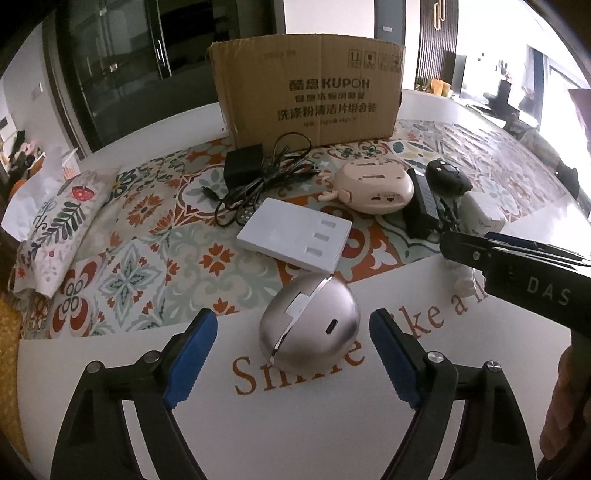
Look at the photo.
Prompt: Depth of the point at (356, 125) from the viewer? Reply in plain English.
Response: Looks like 25.6cm.

Prompt: Let me know the depth of the point at (380, 154). Reply in plain English.
Response: It's roughly 26.0cm from the lens.

Prompt: In this image, which is closer: the point at (335, 136) or the point at (158, 83)? Reply in plain English.
Response: Looks like the point at (335, 136).

Prompt: Would you say the point at (282, 418) sits under 20cm away from the camera?
Response: yes

Prompt: Give the depth of the point at (277, 442) relative to the camera. Reply in plain English.
Response: It's 9.5cm away.

Prompt: How far is the point at (335, 410) from where the picture was taken? Reply in plain English.
Response: 10.6cm.

